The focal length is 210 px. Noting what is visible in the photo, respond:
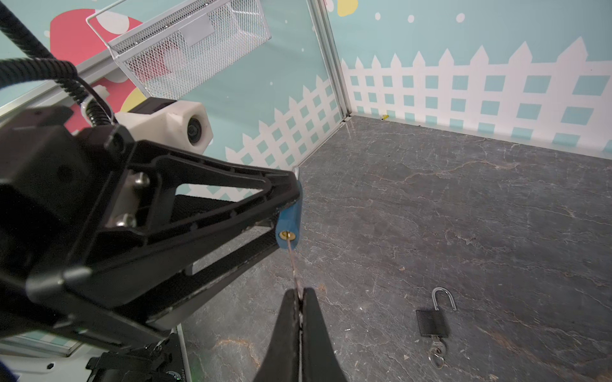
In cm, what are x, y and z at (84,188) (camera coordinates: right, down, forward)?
(-8.0, 0.2, 8.0)

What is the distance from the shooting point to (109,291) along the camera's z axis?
68mm

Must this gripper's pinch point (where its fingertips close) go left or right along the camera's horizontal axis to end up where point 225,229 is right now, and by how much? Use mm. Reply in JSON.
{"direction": "left", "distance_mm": 28}

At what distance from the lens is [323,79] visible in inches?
27.94

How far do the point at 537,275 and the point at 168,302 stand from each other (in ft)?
1.377

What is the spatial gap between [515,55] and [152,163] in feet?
1.855

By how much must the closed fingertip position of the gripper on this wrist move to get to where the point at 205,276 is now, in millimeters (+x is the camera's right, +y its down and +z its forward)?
(-44, -9, 7)

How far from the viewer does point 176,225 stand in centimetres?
7.8

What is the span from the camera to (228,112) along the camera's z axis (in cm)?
56.6

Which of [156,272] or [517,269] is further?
[517,269]

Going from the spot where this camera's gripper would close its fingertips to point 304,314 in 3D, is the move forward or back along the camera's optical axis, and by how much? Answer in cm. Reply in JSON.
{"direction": "back", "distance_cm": 1.8}

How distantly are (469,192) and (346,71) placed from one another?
1.606 feet

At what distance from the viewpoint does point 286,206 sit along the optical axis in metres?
0.097

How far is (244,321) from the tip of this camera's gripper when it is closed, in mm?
377

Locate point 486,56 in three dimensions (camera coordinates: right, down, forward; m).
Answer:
(0.355, -0.226, 0.409)

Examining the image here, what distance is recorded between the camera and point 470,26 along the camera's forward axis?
399mm

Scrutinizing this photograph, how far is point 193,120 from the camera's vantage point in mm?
162

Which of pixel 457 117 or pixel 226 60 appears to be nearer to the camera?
pixel 226 60

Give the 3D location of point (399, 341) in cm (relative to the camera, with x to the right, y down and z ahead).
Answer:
(13.5, 20.4, 29.4)

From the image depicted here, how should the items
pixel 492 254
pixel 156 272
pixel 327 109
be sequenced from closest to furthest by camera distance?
pixel 156 272, pixel 492 254, pixel 327 109

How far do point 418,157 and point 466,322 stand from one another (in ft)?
1.037

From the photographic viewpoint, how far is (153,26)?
40.7 centimetres

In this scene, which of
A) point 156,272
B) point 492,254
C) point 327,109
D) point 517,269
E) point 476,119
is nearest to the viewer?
point 156,272

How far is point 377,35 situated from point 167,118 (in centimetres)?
58.1

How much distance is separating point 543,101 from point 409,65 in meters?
0.261

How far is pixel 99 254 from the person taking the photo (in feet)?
0.223

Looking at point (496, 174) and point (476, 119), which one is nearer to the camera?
point (496, 174)
